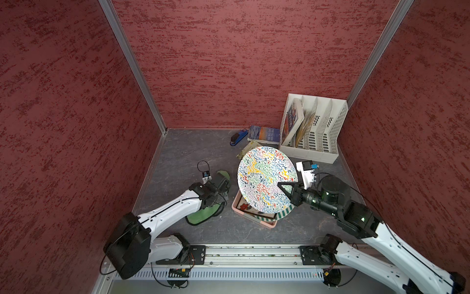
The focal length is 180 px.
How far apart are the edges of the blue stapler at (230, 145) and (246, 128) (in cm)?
15.6
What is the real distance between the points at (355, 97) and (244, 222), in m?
0.94
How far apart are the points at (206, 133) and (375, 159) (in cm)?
97.8
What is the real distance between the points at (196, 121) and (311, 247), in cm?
97.0
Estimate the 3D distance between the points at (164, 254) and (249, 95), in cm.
86.1
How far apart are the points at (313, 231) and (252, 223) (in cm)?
28.3
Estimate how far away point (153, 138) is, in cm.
114.0
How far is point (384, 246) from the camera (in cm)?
44.2
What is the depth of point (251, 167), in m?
0.72
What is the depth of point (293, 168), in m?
0.61
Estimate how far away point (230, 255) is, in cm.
76.7
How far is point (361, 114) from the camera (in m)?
0.99
